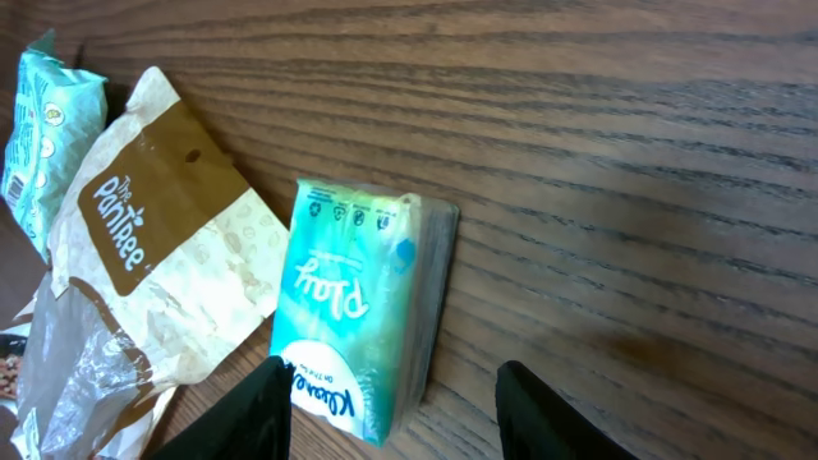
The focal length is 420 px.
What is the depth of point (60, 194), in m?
0.241
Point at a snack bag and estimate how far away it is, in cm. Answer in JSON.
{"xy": [169, 235], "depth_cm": 16.4}
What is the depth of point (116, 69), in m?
0.246
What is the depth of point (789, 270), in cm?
9.6
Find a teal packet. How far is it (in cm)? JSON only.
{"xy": [371, 234], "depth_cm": 11.9}
